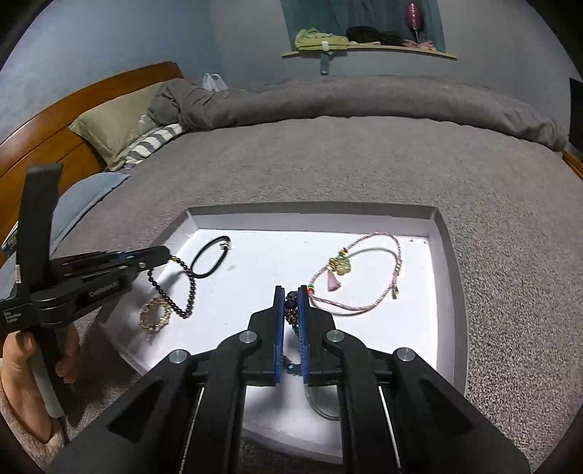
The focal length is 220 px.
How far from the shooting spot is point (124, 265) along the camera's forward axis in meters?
0.144

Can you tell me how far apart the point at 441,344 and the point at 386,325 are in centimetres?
4.3

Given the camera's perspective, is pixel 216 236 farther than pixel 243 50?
No

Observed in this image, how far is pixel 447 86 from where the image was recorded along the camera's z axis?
0.458 m

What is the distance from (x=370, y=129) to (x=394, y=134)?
0.205 feet

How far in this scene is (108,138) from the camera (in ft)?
2.278

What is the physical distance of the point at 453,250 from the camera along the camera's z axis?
0.413 feet

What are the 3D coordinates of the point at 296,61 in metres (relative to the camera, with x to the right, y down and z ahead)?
(0.068, -1.611, 1.560)

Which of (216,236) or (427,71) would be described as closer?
(216,236)

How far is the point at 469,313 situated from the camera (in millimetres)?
123

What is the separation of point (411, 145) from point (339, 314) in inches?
14.56

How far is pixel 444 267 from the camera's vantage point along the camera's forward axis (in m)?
0.135

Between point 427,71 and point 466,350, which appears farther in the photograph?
point 427,71

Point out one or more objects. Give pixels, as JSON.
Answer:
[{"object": "gold chain", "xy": [155, 315]}, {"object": "blue bead bracelet", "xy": [290, 310]}, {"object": "pink cord bracelet", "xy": [357, 280]}, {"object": "wooden headboard", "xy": [54, 131]}]

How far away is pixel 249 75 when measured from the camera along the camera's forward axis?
175.2 cm

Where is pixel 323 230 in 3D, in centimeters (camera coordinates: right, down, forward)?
(3.4, -0.9, 22.0)

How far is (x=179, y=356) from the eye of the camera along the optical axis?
6.5 cm

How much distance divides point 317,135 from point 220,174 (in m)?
0.237
